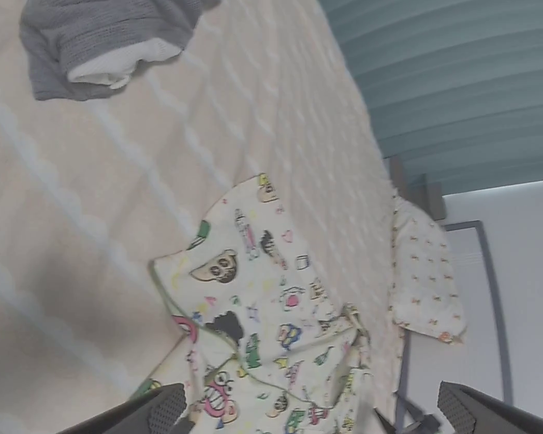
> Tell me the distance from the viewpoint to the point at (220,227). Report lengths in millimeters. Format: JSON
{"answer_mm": 300}
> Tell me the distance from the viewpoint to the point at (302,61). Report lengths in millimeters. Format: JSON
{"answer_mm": 628}
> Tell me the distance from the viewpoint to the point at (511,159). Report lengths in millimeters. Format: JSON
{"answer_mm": 1219}
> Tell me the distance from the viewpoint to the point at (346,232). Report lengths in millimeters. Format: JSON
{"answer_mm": 632}
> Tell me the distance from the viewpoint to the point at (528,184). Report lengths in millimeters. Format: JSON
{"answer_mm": 1220}
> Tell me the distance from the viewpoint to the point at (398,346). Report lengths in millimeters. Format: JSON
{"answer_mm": 908}
